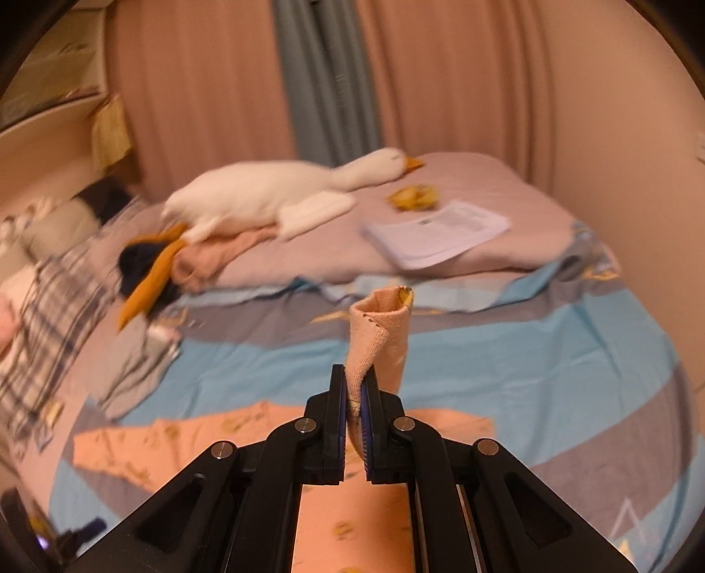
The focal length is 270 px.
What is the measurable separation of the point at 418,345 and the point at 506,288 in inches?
8.26

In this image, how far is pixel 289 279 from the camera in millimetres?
568

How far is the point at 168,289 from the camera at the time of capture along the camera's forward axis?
0.625m

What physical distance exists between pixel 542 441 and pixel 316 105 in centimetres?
134.0

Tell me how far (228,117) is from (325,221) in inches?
37.34

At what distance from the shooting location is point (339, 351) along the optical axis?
43.0 cm

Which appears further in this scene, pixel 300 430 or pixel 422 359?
pixel 422 359

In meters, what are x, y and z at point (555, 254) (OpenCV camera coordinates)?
(0.422, -0.101, 0.442)

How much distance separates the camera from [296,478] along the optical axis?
2.40 inches

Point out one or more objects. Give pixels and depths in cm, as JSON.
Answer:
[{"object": "lilac pillow", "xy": [528, 209], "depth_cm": 58.9}]

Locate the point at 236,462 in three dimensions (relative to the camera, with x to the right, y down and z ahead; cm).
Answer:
(-3.2, 4.4, 6.2)

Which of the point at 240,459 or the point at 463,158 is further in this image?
the point at 463,158

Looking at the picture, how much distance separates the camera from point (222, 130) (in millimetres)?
1061

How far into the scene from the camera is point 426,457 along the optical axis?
2.54 inches

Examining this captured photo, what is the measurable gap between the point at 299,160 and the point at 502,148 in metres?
0.997

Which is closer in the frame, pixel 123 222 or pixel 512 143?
pixel 123 222

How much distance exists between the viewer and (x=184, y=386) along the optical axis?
418 millimetres

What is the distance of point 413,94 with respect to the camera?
0.918m
